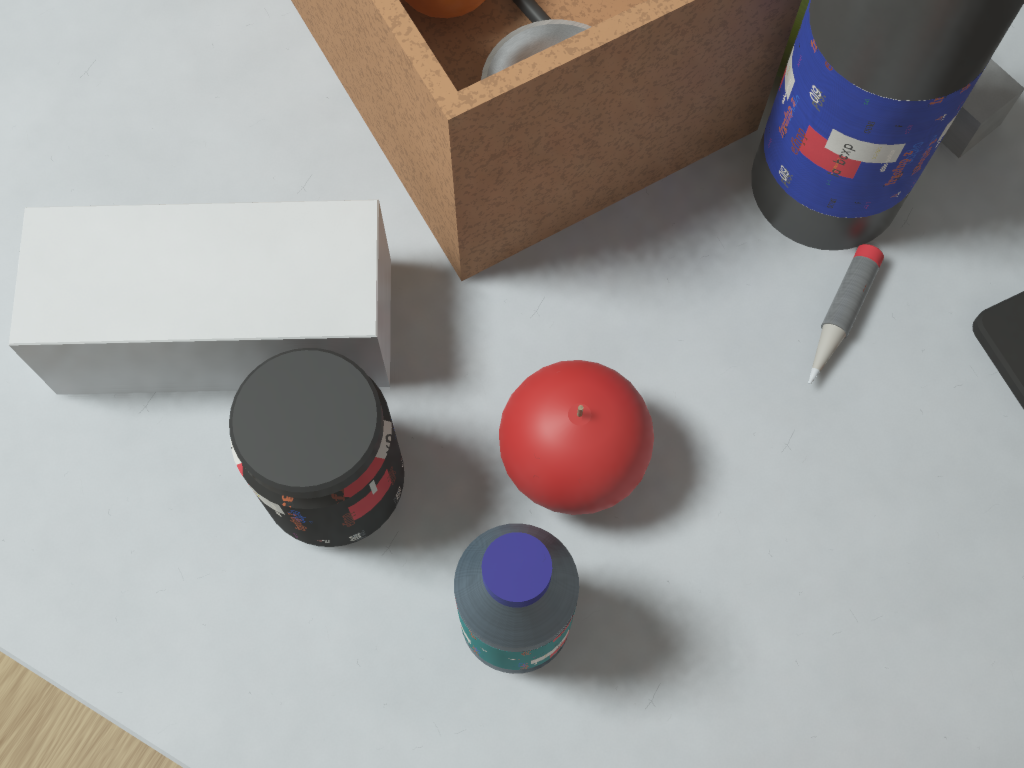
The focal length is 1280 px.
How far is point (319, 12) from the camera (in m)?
0.725
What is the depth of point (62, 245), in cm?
65.3
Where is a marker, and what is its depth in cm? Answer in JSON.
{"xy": [846, 304], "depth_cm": 70.6}
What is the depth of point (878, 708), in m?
0.646
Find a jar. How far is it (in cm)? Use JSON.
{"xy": [317, 446], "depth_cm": 58.5}
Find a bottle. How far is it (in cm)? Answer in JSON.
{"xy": [516, 597], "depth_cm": 54.0}
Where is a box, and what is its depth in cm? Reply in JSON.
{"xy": [198, 292], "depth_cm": 64.4}
